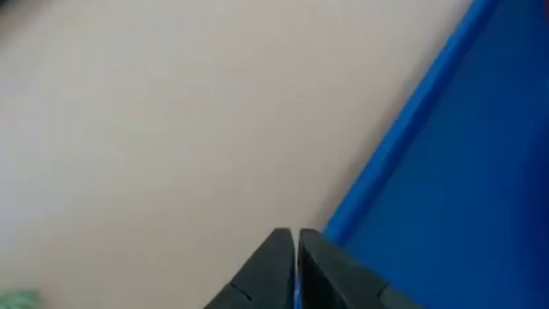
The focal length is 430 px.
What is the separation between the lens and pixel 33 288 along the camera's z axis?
0.267m

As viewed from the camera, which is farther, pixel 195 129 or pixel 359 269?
pixel 195 129

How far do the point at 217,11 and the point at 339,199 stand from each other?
0.566ft

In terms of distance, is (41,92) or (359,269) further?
(41,92)

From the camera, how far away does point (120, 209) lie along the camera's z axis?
0.290 m

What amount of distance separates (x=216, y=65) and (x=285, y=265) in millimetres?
267

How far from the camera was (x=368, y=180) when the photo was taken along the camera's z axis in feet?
0.983

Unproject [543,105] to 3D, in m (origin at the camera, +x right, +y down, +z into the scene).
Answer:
(0.218, -0.039, 0.359)

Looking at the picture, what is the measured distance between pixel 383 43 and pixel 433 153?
0.100 m

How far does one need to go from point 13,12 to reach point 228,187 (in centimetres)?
19.6

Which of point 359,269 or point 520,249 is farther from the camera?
point 520,249

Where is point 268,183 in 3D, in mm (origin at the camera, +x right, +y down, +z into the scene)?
(-5, 21, 314)

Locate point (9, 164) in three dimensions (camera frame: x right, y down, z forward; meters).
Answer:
(-0.177, 0.007, 0.279)

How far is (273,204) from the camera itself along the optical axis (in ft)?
1.017

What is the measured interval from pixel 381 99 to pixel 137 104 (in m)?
0.187

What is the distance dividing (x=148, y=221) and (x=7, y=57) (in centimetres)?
15.0

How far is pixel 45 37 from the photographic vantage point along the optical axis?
0.301 metres

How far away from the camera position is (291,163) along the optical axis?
32.1 centimetres

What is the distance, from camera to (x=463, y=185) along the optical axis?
0.335m

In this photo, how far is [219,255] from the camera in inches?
11.59

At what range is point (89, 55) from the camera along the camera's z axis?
307mm
